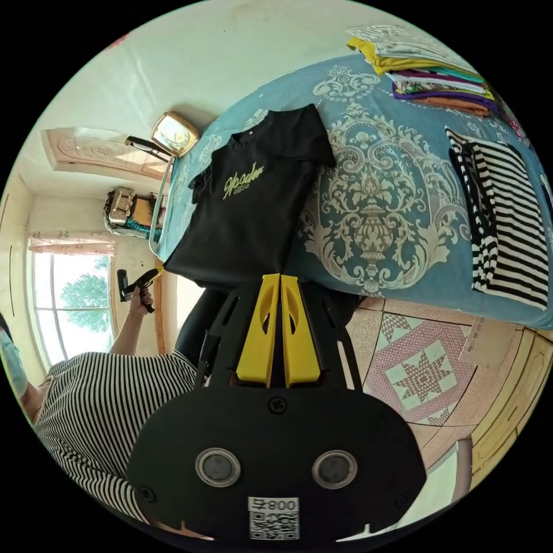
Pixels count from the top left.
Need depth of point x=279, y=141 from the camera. About 393 mm from the camera.
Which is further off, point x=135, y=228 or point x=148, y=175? It's point x=135, y=228.
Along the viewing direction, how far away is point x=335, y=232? About 298 mm from the camera.
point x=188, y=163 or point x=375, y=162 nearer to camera point x=375, y=162
